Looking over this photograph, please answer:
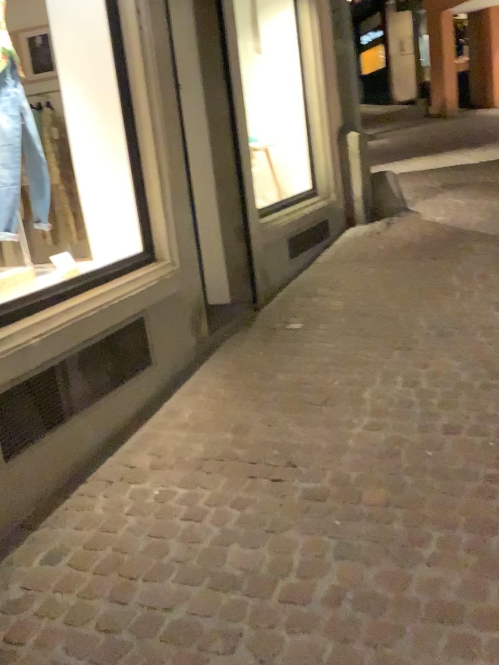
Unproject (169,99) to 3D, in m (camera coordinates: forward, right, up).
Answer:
(3.75, -0.41, 1.19)

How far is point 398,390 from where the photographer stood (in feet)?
10.8

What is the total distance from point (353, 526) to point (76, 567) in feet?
2.91

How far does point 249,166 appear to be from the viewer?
16.1 ft

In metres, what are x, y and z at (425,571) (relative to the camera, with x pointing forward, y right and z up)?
(2.09, 0.49, -0.67)

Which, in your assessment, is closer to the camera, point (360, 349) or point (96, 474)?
point (96, 474)

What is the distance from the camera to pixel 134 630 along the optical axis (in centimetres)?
201

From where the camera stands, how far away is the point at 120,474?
2.88 meters

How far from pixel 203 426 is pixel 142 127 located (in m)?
1.56

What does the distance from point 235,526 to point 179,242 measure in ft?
6.04

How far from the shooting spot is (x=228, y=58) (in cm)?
460

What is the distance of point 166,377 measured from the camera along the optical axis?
3.70 meters

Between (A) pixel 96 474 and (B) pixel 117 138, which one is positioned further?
(B) pixel 117 138

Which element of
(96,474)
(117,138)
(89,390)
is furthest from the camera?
(117,138)

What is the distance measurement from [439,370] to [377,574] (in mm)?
1528

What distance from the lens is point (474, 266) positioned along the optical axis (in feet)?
16.4

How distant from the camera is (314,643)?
1.87m

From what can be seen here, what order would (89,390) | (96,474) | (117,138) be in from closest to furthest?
(96,474), (89,390), (117,138)

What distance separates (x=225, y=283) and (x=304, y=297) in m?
0.53

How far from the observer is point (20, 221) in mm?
3517

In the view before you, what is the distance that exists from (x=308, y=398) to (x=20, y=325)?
130 centimetres

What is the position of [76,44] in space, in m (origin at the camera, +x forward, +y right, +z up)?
(3.72, -0.88, 1.47)
